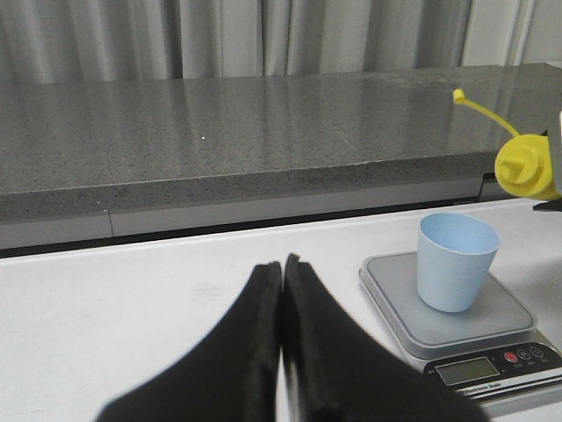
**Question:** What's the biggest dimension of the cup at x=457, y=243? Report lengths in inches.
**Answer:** About 3.9 in

